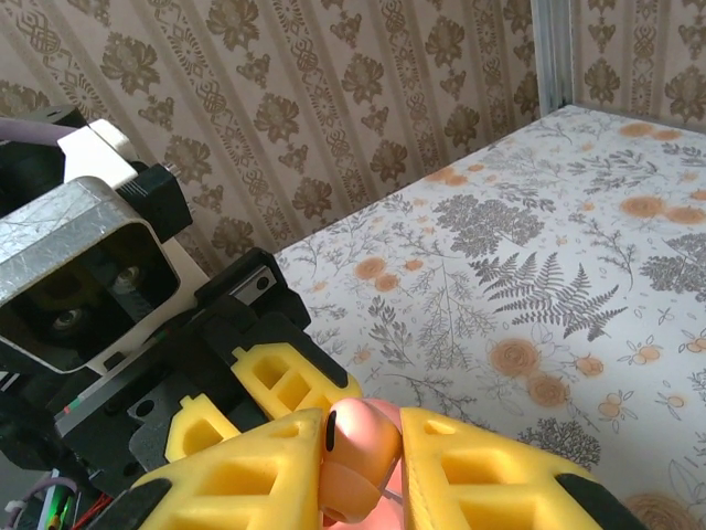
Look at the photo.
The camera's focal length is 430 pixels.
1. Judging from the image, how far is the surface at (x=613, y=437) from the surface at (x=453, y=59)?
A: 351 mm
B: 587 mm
B: 587 mm
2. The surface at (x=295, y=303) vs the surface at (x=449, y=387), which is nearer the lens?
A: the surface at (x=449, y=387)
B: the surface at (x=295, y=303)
B: the surface at (x=295, y=303)
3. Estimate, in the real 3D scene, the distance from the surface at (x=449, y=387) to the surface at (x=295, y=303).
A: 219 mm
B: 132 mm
A: 219 mm
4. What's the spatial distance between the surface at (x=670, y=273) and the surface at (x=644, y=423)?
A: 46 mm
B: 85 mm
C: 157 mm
C: 157 mm
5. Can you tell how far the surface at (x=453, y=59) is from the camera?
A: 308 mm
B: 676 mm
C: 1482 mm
B: 676 mm
